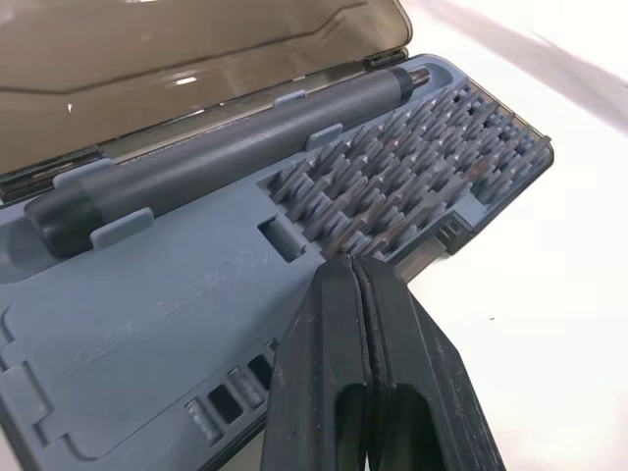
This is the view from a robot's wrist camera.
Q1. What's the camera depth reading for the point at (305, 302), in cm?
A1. Roughly 8.4cm

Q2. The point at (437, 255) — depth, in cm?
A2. Roughly 13.9cm

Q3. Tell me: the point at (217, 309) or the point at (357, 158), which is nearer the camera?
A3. The point at (217, 309)

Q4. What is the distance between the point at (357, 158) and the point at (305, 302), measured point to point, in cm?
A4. Roughly 8.7cm

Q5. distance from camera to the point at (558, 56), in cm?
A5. Roughly 24.7cm

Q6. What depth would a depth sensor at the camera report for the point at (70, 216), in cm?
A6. Roughly 10.5cm

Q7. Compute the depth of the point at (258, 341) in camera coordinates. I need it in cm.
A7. Roughly 9.8cm

